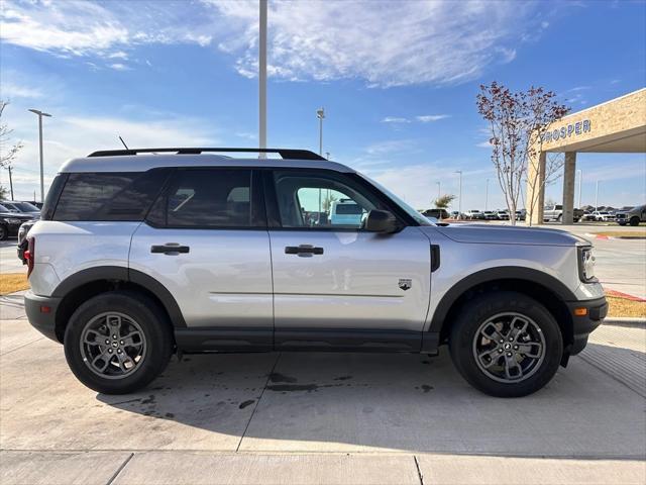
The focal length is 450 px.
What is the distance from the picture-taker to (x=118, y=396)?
12.3 ft

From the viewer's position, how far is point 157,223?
3.66 m

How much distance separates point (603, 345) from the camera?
16.2ft

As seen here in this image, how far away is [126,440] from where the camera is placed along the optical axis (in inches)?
119

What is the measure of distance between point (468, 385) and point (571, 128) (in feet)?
108

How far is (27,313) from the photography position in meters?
3.80

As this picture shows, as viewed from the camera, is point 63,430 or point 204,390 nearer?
point 63,430

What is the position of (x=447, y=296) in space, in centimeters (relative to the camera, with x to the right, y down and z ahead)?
(98, 43, 352)

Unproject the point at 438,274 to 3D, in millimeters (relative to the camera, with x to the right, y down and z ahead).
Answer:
(909, 250, 3512)

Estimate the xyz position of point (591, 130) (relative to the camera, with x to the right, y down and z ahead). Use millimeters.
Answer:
(17596, -7296, 29203)

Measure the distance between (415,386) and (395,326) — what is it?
67 centimetres

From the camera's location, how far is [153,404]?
11.7 ft

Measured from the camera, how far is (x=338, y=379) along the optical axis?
13.2ft

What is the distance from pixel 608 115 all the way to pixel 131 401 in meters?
32.0

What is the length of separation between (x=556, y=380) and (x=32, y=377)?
4775mm

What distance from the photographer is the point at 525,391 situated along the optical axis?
3592mm

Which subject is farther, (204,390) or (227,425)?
(204,390)

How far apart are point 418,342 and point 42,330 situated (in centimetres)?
312

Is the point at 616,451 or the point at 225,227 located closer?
the point at 616,451

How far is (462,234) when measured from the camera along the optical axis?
358 centimetres

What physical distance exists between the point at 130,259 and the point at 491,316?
2.92 meters
